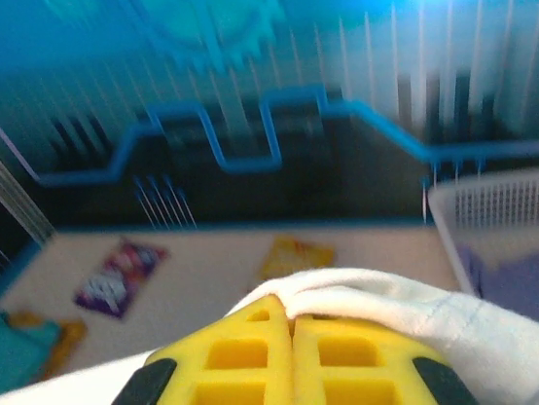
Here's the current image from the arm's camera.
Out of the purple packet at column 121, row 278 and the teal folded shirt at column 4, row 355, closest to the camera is the teal folded shirt.
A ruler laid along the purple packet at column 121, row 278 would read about 152 mm.
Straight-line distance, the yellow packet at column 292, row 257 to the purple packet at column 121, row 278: 342 mm.
